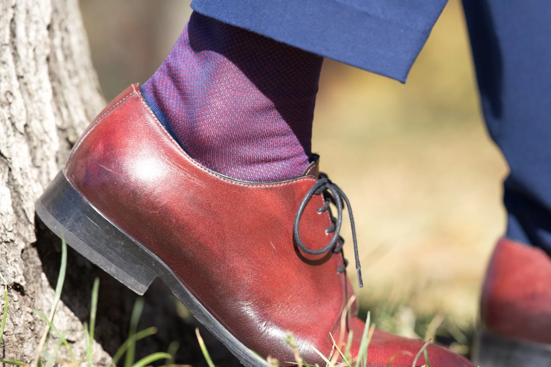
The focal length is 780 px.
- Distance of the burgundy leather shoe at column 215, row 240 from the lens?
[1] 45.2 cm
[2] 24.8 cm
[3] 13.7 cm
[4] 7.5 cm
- 1
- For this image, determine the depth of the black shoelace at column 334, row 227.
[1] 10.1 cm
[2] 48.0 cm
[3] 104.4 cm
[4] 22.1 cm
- 2
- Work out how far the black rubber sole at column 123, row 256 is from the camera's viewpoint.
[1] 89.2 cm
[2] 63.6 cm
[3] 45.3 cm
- 3
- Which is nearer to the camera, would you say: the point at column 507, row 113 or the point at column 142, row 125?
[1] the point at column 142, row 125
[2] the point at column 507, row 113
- 1
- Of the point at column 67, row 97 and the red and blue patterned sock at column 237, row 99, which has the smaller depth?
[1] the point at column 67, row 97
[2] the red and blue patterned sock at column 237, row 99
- 2
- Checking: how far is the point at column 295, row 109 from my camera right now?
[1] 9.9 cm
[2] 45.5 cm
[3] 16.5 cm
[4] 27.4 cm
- 2
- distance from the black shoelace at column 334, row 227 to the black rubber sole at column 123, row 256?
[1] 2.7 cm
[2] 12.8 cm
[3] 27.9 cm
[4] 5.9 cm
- 2
